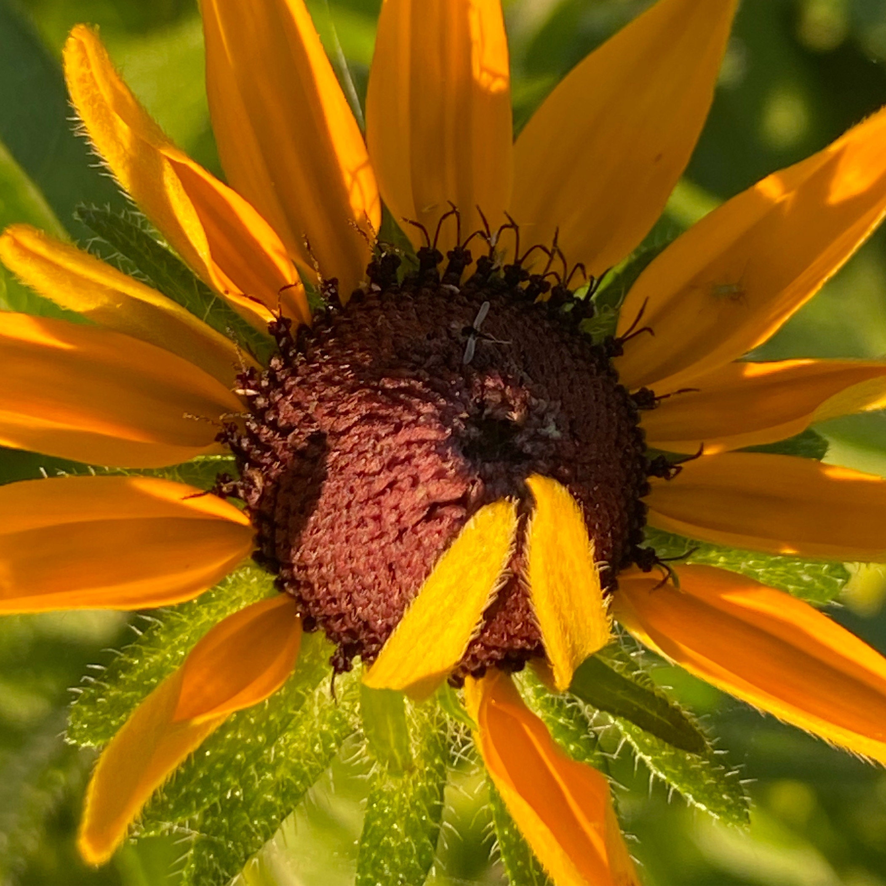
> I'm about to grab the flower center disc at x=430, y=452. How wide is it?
Approximately 0.016 m
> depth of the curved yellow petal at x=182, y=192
Approximately 0.068 m
